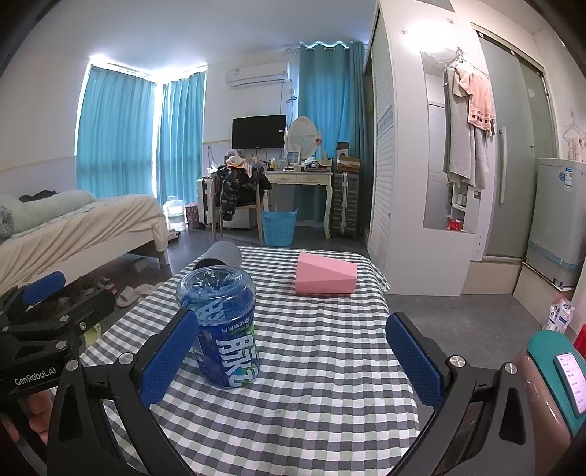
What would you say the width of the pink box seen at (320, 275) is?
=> 2.3 in
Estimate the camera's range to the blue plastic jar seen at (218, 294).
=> 6.6 in
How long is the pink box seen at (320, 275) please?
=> 3.8 in
